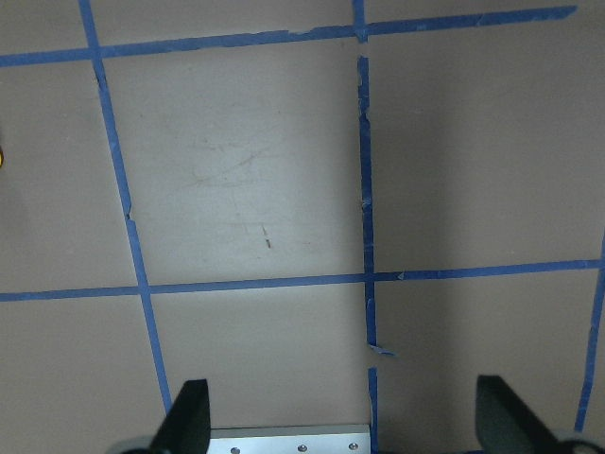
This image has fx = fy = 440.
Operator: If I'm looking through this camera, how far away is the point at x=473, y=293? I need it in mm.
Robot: 462 mm
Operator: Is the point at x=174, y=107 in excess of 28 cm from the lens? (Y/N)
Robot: Y
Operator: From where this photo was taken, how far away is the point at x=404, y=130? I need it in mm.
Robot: 409 mm
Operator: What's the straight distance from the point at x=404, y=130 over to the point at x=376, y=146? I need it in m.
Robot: 0.029 m
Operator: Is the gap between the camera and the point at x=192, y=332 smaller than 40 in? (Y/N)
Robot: Y
